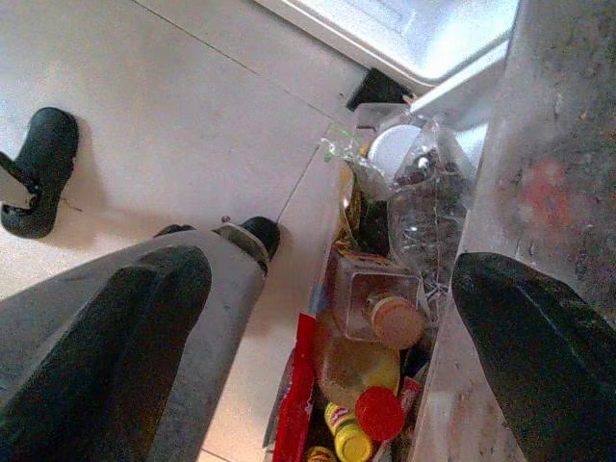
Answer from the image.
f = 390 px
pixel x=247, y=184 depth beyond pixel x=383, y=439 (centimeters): 32
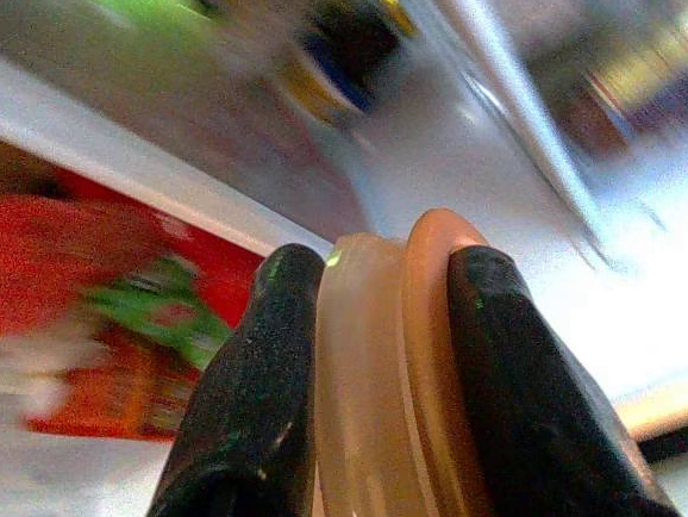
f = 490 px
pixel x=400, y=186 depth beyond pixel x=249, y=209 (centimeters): 16
